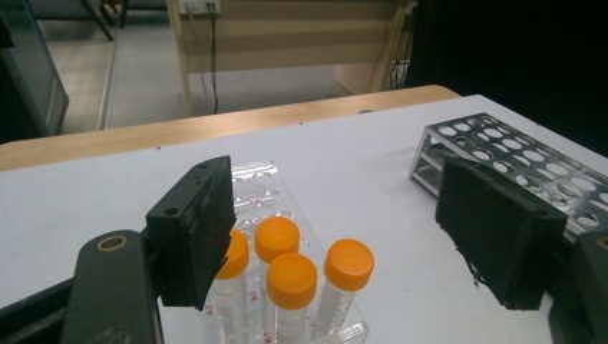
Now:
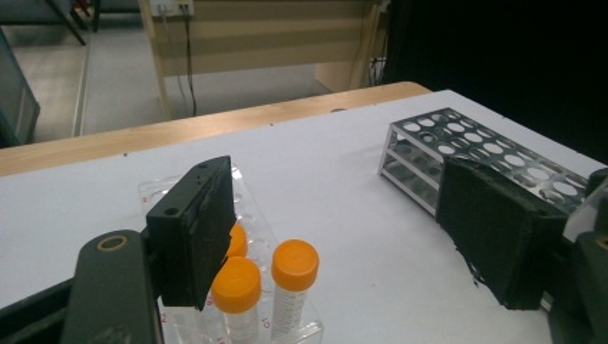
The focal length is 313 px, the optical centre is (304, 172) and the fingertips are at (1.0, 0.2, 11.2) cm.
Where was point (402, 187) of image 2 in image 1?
[433, 191]
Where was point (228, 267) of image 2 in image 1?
[284, 263]
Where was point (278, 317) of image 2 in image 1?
[324, 316]
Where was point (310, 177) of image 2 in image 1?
[341, 177]
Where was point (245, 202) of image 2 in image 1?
[284, 200]
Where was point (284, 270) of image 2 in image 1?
[340, 268]
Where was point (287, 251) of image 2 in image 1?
[343, 250]
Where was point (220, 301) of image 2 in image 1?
[277, 297]
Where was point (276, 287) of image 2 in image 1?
[325, 286]
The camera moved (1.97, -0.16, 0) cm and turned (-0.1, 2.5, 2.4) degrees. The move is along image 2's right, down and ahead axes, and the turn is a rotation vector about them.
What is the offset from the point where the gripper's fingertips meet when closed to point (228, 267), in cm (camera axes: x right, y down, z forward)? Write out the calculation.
Same point in image 1: (284, 263)
Lens distortion: small
Corrected for the turn = (284, 263) rotated by (0.1, -2.5, -2.4) degrees = (274, 264)
Shift in x = 274 - 228 = 46 px
Pixels from centre = 274 - 304 = -30 px
Depth = (focal length × move right - pixels from centre × move ahead) / shift = (313 × 1.97 - (-30) × 0) / 46 = (616.61 - 0) / 46 = 616.61 / 46 = 13.4 cm
Right of the camera = (x - centre x) × depth / focal length = (228 - 304) × 13.4 / 313 = -3.3 cm
Down from the camera = (y - centre y) × depth / focal length = (267 - 172) × 13.4 / 313 = 4.1 cm
Offset = (right, down, depth) - fingertips = (-3.3, 4.1, 13.4) - (1.0, 0.2, 11.2) = (-4.3, 3.9, 2.2) cm
Would closing now pinch that exact spot? no
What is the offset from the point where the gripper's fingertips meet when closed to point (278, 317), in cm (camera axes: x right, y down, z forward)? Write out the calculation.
Same point in image 1: (324, 316)
Lens distortion: small
Corrected for the turn = (324, 316) rotated by (0.1, -2.5, -2.4) degrees = (316, 314)
Shift in x = 316 - 278 = 38 px
Pixels from centre = 316 - 304 = 12 px
Depth = (focal length × move right - pixels from centre × move ahead) / shift = (313 × 1.97 - 12 × 0) / 38 = (616.61 - 0) / 38 = 616.61 / 38 = 16.2 cm
Right of the camera = (x - centre x) × depth / focal length = (278 - 304) × 16.2 / 313 = -1.3 cm
Down from the camera = (y - centre y) × depth / focal length = (317 - 172) × 16.2 / 313 = 7.5 cm
Offset = (right, down, depth) - fingertips = (-1.3, 7.5, 16.2) - (1.0, 0.2, 11.2) = (-2.3, 7.3, 5.0) cm
Would closing now pinch that exact spot? no
